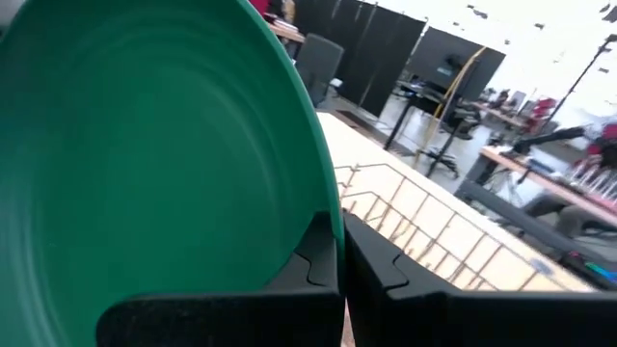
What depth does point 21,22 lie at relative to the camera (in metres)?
0.16

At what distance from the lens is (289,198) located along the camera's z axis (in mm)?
143

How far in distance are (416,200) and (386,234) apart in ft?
1.08

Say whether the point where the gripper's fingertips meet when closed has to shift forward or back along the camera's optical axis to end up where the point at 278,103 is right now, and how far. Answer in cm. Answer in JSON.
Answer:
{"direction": "forward", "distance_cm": 2.8}

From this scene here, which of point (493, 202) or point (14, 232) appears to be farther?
point (493, 202)

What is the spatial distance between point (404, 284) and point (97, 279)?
0.18 m

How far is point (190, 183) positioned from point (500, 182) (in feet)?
10.31

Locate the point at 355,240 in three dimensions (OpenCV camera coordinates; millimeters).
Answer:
(11, 17, 82)

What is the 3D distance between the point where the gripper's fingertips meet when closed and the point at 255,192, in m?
0.06

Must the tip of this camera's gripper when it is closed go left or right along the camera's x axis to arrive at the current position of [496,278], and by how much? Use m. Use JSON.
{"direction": "right", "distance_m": 0.459}

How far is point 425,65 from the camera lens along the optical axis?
9.239ft

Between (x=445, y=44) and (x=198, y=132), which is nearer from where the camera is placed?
(x=198, y=132)

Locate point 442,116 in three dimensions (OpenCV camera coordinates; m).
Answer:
(1.047, -0.484, 2.512)

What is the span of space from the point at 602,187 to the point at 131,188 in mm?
2962

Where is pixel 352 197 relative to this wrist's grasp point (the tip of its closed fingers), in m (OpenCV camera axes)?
(0.100, 0.041, 0.777)

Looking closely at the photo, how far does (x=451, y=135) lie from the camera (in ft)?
9.53

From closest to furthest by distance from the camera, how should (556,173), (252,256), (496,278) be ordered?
(252,256), (496,278), (556,173)

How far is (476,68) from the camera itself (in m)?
2.43

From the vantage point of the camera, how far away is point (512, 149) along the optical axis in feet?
8.27

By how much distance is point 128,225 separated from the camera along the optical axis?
0.17 meters

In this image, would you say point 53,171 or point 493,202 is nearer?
point 53,171

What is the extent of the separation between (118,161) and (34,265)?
2.92 inches

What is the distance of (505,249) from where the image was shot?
98.4 cm

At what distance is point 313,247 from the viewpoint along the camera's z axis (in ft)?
0.26

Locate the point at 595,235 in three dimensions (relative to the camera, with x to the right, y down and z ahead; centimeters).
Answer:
(218.3, 46.1, 239.4)

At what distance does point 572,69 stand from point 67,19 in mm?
4823

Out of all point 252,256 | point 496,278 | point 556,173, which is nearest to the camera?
point 252,256
